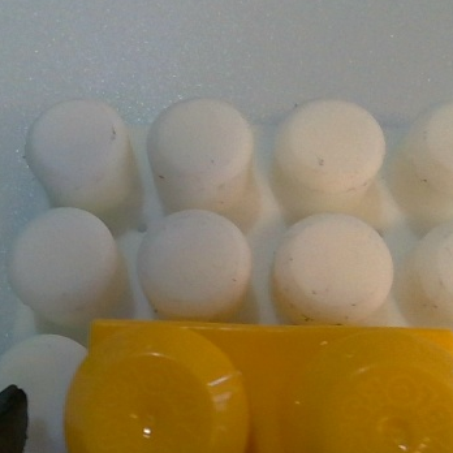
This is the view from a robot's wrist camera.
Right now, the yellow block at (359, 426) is 0.04 meters from the gripper tips.
